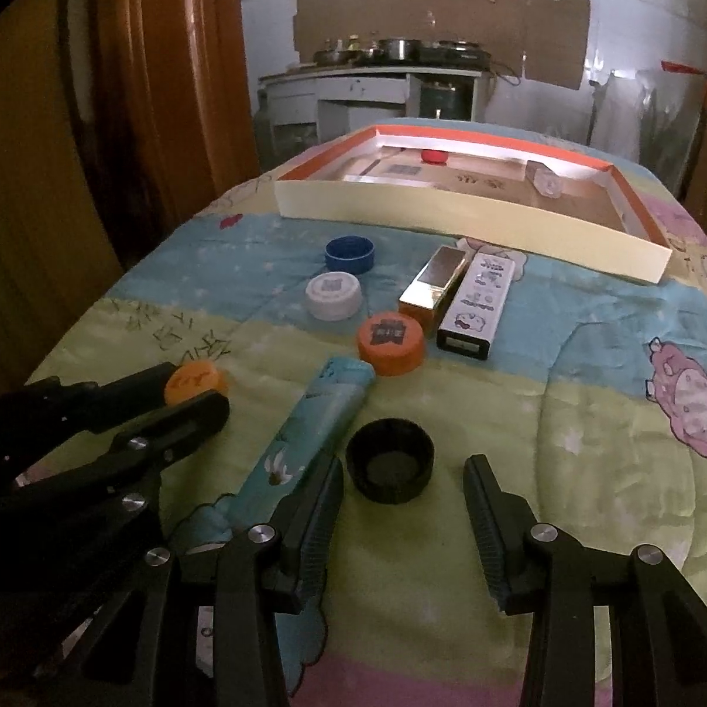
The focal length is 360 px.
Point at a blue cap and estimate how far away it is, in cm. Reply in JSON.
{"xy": [350, 253], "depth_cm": 21.2}
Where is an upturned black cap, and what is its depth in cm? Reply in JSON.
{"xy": [391, 459], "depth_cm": 12.8}
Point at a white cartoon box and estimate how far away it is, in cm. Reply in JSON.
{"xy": [480, 304], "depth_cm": 17.2}
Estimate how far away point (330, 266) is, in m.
0.205
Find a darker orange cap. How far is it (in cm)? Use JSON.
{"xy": [391, 345], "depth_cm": 15.3}
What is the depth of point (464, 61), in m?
1.145
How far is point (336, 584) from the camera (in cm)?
9.9
